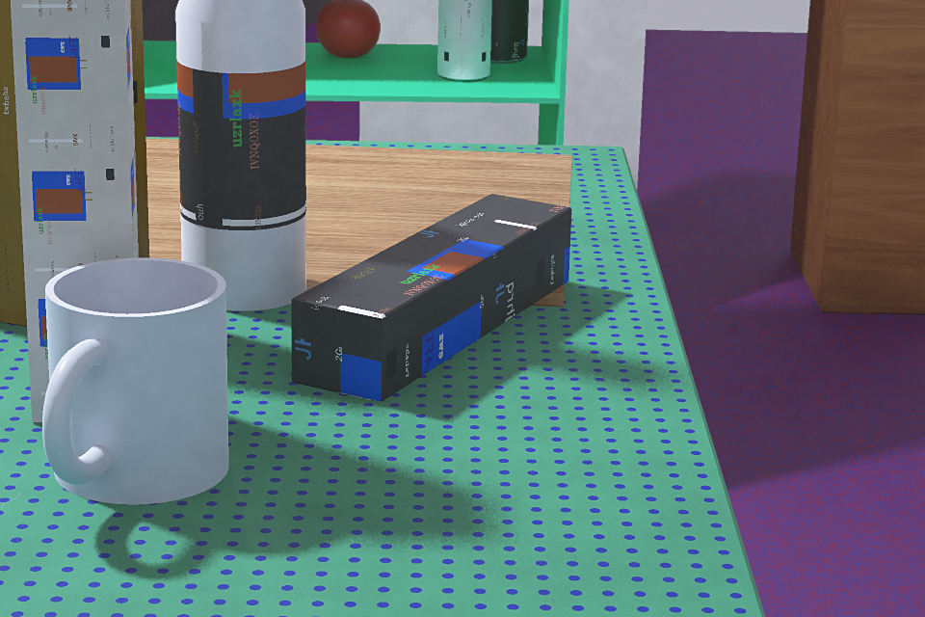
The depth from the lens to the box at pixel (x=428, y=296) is 900 millimeters.
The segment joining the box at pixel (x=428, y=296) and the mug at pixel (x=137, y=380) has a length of 174 millimeters.
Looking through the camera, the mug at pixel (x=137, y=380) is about 765 millimeters away.
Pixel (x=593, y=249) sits 1085 millimeters from the camera.
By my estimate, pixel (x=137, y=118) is 937 millimeters from the camera.
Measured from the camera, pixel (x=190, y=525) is 765 millimeters away.
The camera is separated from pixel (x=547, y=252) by 1004 millimeters.
